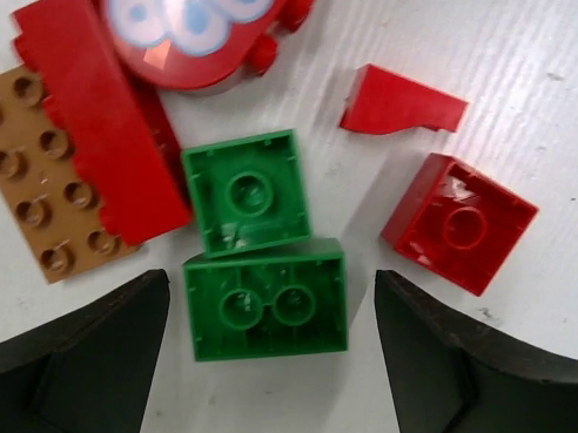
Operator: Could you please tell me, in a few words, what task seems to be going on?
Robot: Picking up toy bricks
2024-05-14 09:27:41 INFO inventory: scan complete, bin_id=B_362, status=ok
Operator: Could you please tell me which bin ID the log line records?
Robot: The bin ID recorded in the log line is B_362.
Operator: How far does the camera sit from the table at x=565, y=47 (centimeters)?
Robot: 14.5 centimetres
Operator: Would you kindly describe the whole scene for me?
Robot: Several plastic building pieces in red, green and brown lie on a pale surface. Two dark gripper fingers reach in from the bottom, on either side of a green piece. A rounded red piece with a pale blue and white pattern is partly visible at the top.
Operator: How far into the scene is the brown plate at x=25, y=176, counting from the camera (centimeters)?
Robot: 13.8 centimetres
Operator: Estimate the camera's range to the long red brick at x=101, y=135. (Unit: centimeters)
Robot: 11.6 centimetres
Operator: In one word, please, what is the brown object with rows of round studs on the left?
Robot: Brick
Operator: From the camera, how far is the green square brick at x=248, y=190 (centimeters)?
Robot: 13.3 centimetres
